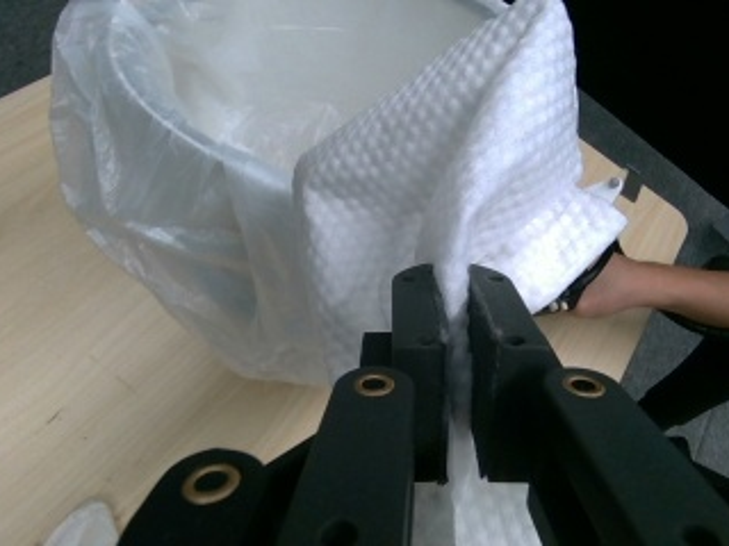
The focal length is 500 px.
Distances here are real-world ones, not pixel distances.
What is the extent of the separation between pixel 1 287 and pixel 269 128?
239 millimetres

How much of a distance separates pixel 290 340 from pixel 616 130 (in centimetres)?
154.4

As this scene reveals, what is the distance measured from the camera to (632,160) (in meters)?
1.469

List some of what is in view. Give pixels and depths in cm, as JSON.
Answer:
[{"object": "liner", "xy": [151, 171], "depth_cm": 19.9}, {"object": "white paper towel", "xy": [456, 192], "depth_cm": 11.2}]

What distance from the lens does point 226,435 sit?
37.1cm

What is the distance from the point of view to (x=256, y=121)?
0.334 meters

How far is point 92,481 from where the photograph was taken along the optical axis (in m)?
0.343

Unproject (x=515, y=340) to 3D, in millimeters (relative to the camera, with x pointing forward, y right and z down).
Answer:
(79, 25, 11)

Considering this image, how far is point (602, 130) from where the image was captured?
1.474 meters

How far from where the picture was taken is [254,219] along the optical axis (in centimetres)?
19.1

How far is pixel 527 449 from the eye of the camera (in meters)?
0.077

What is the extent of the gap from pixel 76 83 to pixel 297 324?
5.22 inches

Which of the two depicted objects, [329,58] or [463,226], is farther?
[329,58]

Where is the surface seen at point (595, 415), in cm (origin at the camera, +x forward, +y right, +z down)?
(6.2, 3.0, 1.8)

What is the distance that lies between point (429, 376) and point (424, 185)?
0.207 feet

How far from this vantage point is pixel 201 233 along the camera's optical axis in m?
0.212

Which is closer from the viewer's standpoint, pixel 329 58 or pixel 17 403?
pixel 329 58

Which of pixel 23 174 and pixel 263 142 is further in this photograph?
pixel 23 174
